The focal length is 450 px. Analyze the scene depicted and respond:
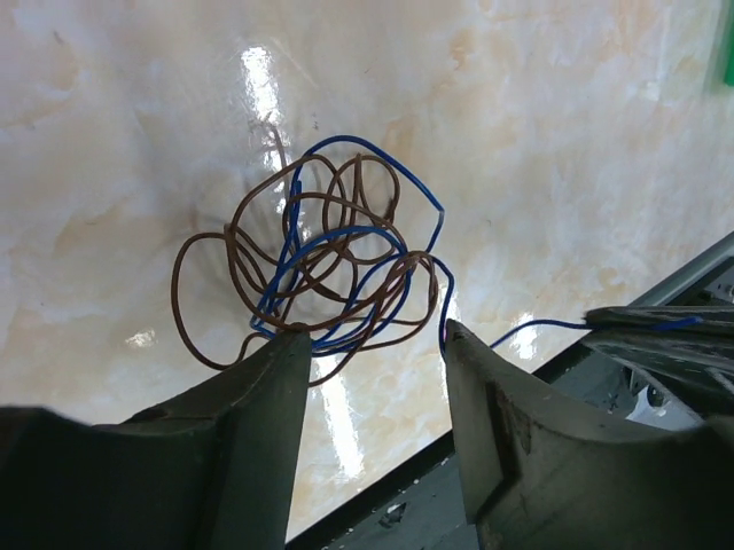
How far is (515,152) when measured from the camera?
22.5 centimetres

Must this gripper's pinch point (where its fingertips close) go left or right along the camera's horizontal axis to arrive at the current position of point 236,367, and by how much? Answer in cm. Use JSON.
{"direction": "left", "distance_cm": 3.2}

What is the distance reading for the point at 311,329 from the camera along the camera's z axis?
18.4cm

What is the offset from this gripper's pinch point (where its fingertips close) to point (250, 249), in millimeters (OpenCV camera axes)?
(-45, -29, 12)

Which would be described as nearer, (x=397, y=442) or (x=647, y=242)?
(x=397, y=442)

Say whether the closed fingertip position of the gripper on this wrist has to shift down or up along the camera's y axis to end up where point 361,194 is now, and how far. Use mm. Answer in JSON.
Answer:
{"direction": "up", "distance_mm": 52}

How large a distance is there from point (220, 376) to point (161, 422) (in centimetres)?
2.9

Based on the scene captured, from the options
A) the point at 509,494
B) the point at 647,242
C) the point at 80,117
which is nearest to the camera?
the point at 509,494

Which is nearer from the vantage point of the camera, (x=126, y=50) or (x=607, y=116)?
(x=126, y=50)

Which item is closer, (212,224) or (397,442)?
(212,224)

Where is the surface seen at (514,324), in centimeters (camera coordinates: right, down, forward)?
(8.7, 3.0, 27.6)

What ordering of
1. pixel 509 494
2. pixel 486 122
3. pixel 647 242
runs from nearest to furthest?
pixel 509 494 < pixel 486 122 < pixel 647 242

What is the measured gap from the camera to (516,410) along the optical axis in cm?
7.6

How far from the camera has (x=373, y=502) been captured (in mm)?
254

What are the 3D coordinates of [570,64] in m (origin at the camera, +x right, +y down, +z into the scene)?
(0.101, -0.108, 0.226)

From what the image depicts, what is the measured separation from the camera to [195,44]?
130 mm

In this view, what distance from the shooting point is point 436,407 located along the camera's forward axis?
25.8cm

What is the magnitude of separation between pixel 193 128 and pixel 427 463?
0.745ft

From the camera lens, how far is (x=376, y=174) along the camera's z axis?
0.18m

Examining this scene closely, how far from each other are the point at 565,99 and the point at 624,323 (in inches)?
5.46

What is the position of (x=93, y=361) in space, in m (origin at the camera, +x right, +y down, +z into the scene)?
(-0.090, 0.028, 0.143)

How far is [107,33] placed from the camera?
118 mm

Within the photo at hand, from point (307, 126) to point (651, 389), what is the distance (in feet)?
1.43

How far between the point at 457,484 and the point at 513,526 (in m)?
0.24

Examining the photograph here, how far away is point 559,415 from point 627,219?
0.29 meters

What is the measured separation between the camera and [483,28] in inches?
7.38

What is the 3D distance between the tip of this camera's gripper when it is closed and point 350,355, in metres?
0.06
